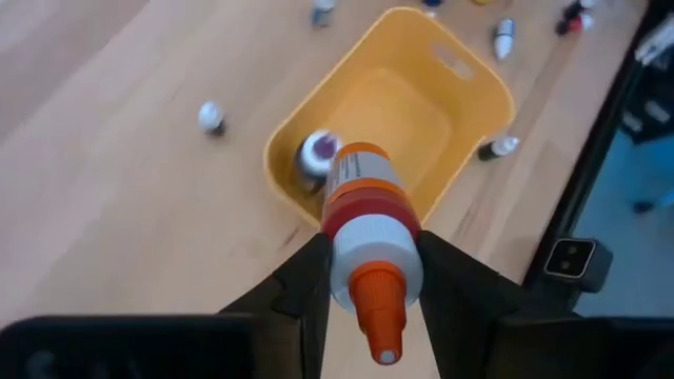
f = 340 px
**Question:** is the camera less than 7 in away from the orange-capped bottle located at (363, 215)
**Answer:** yep

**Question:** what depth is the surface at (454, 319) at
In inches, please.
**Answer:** 2.8

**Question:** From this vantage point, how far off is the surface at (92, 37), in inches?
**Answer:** 12.3

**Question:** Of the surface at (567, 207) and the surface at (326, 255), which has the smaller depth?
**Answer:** surface at (326, 255)

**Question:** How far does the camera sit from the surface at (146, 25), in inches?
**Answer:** 12.7

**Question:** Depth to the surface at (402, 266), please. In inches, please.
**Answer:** 3.7

